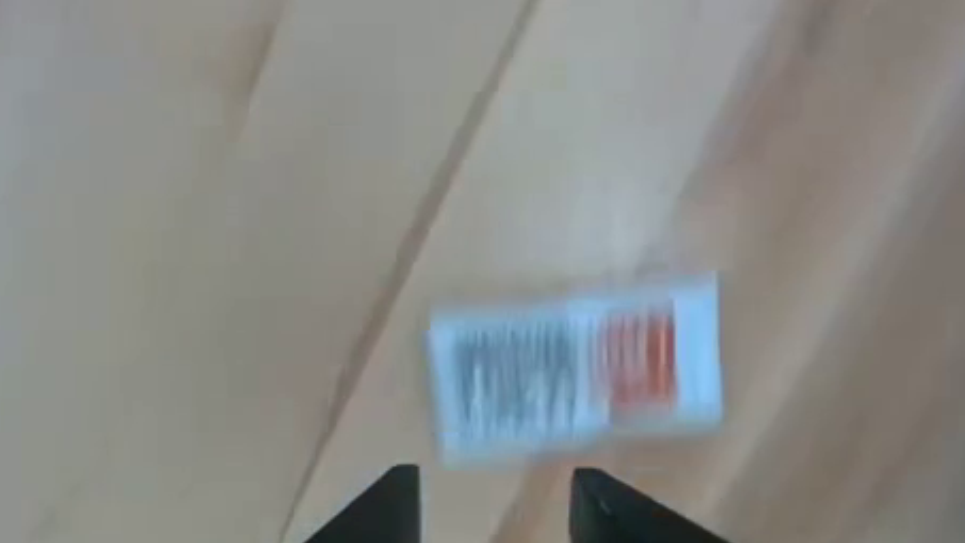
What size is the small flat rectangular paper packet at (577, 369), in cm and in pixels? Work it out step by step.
True span ≈ 6.4 cm
Edges: (431, 389), (718, 351)
Span in pixels = √((718 − 431)² + (389 − 351)²) = 290 px
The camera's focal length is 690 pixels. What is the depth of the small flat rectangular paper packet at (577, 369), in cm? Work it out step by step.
Depth = focal length × true span ÷ span in pixels = 690 × 6.4 ÷ 290 = 15.2 cm
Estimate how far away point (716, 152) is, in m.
0.145
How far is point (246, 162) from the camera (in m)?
0.141
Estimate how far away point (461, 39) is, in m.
0.138
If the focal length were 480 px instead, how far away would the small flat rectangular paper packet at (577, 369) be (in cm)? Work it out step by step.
Depth = focal length × true span ÷ span in pixels = 480 × 6.4 ÷ 290 = 10.6 cm
